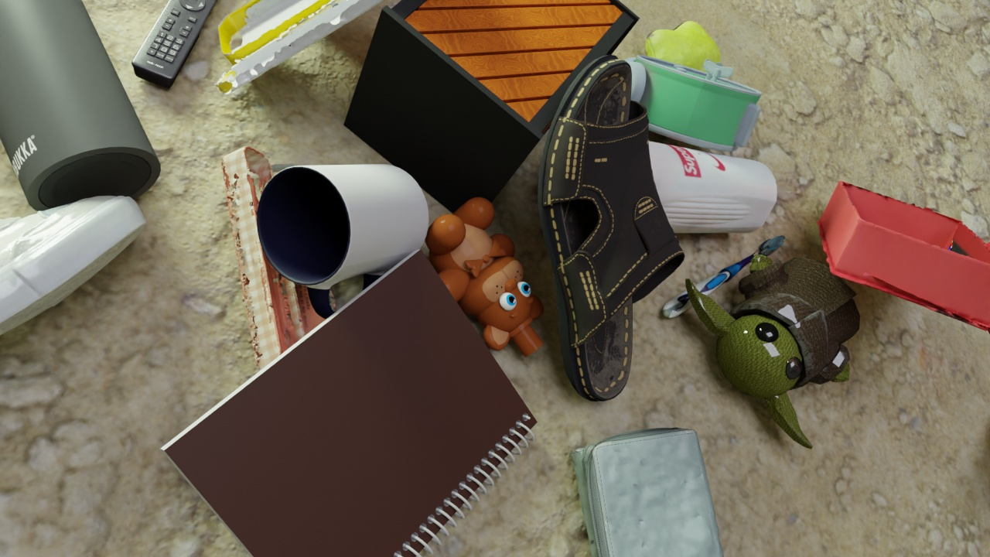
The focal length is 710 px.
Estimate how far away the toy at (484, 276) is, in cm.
56.1
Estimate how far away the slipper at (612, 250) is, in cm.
53.3
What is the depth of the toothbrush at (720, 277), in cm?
68.8
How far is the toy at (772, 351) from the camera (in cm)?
64.7
